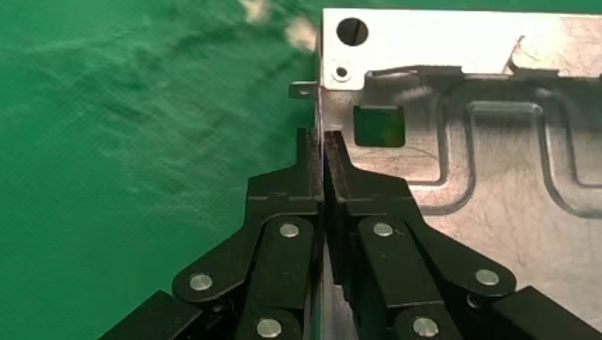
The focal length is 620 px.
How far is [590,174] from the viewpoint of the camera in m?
0.158

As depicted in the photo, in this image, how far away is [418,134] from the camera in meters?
0.160

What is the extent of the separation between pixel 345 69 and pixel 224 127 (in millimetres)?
37

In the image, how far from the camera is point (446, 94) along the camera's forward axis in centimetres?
16.0

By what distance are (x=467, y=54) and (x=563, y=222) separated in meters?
0.049

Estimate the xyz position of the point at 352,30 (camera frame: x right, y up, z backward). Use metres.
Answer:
(0.013, 0.035, -0.153)

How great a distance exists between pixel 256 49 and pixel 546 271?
0.094 m

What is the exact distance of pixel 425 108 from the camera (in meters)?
0.161

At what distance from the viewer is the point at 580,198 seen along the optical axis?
157mm

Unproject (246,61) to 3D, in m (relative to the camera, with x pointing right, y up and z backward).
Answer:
(-0.015, 0.030, -0.165)

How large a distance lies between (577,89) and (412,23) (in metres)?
0.047

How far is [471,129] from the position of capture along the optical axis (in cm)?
16.1

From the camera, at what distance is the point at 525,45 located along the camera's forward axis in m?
0.151

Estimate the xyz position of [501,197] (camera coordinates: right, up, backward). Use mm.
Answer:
(51, -7, -157)

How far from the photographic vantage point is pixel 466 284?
0.328ft

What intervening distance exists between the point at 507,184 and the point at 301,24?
0.230 feet

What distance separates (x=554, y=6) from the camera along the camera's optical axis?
0.194 m
